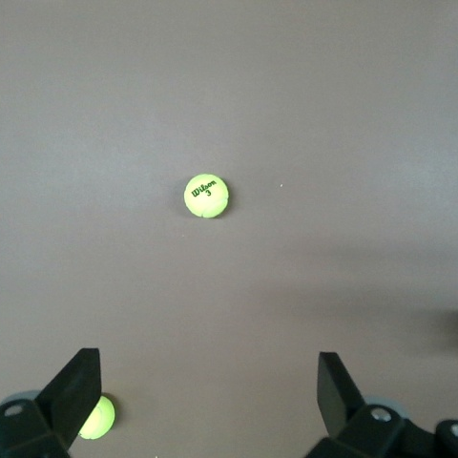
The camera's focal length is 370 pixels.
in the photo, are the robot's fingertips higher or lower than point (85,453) Higher
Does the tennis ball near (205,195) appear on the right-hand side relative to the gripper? No
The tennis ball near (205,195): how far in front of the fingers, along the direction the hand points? 40.4 centimetres
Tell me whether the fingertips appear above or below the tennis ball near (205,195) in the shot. Below
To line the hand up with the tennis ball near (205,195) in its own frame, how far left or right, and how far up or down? Left: 3.2 centimetres; up: 8.4 centimetres
